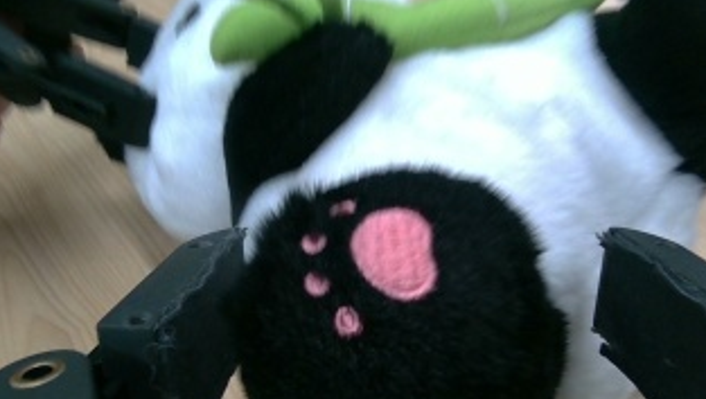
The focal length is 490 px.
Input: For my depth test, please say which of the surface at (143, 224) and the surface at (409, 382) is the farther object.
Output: The surface at (143, 224).
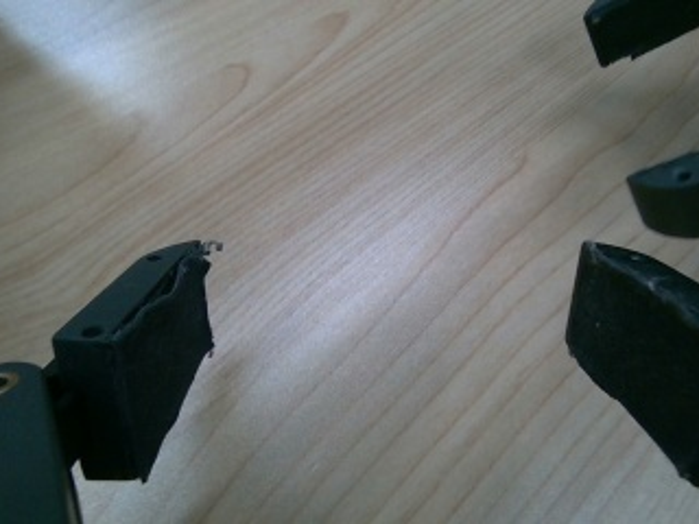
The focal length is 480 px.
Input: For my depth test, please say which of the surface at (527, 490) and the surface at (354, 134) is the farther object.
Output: The surface at (354, 134).
